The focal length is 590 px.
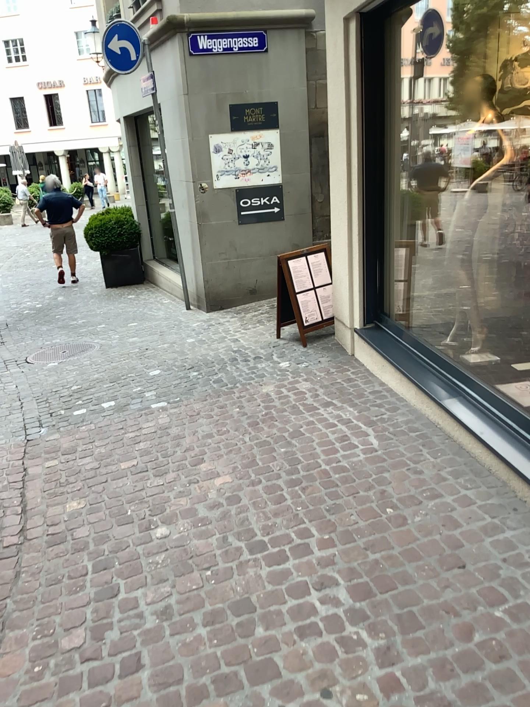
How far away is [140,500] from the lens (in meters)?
3.04

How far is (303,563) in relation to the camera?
239cm

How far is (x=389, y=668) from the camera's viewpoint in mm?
1850

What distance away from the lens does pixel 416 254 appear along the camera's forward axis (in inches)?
177

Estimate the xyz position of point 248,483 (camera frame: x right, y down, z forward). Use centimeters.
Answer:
(-8, 72, 308)

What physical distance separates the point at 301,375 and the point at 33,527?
2359mm

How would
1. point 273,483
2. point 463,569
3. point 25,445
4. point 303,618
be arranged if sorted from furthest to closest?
point 25,445 > point 273,483 > point 463,569 > point 303,618

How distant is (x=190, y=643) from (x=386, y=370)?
254 cm

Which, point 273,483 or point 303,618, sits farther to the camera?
point 273,483

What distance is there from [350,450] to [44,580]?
1.68m

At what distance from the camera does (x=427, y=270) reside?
4.54 meters

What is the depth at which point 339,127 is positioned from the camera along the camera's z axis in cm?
434

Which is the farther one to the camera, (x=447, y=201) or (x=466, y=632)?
(x=447, y=201)

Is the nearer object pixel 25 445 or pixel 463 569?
pixel 463 569

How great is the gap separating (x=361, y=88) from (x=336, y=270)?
137 cm

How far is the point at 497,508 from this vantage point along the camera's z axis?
2596 mm

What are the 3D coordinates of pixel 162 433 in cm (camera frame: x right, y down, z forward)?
(-66, 58, 385)

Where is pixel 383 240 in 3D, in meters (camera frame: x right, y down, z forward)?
(0.92, -0.81, 4.50)

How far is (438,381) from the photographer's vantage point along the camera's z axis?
3.53 meters

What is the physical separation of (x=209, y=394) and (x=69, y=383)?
4.46 feet

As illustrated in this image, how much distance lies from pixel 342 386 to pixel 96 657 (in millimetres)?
2655

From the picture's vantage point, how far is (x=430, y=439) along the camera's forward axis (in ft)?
10.8

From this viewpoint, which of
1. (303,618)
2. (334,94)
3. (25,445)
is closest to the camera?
(303,618)
